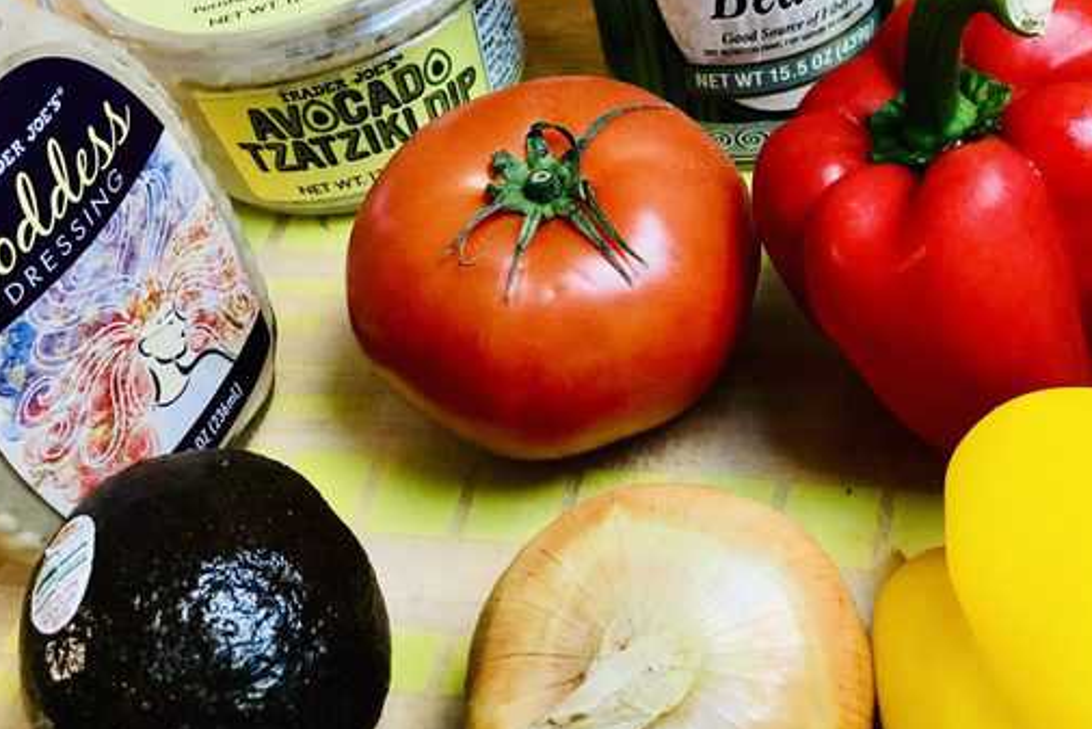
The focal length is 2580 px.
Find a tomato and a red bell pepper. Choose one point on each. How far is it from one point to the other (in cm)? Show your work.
Tomato: pixel (565, 282), depth ≈ 48.6 cm
Red bell pepper: pixel (991, 197), depth ≈ 46.9 cm
Offset in the image plane ≈ 8.0 cm
Depth offset = 48.6 − 46.9 = 1.7 cm
Total distance = √(offset in the image plane² + depth offset²) = √(8.0² + 1.7²) = 8.2 cm
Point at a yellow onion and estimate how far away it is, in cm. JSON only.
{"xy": [667, 686], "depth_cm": 43.8}
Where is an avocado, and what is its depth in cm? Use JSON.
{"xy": [206, 645], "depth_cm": 43.5}
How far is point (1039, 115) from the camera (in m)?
0.479
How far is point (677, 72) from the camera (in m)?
0.548
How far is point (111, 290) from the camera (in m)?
0.485
